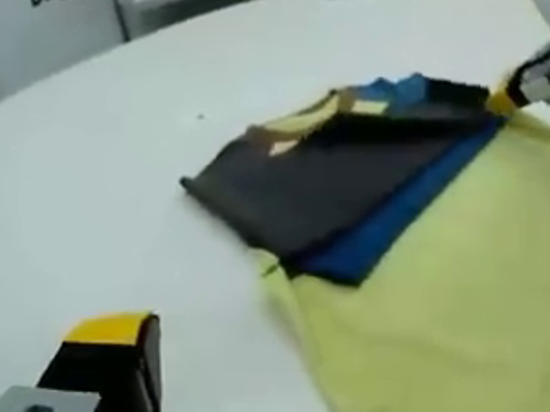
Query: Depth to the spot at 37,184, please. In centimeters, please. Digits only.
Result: 45.1
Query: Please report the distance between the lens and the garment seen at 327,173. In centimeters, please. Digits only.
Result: 34.8
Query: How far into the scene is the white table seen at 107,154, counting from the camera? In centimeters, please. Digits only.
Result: 47.0
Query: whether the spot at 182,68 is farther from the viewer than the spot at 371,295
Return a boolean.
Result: True
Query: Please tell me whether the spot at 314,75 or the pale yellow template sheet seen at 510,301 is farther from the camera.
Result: spot at 314,75
